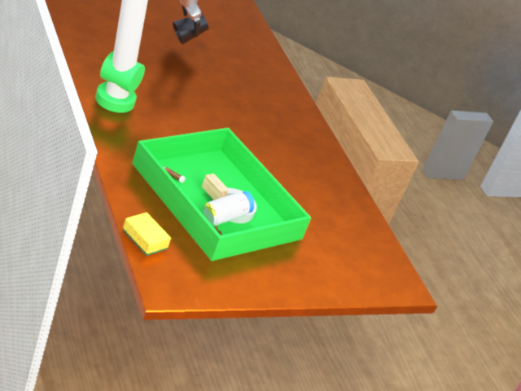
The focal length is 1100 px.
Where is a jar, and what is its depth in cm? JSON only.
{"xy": [229, 208], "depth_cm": 280.6}
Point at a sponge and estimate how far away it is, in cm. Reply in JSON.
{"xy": [146, 234], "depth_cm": 268.6}
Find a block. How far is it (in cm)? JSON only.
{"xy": [214, 187], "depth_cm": 288.7}
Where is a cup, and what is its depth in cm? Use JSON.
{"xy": [188, 28], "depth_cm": 345.1}
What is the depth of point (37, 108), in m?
2.519
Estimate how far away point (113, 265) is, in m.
3.914
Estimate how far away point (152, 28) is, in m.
3.575
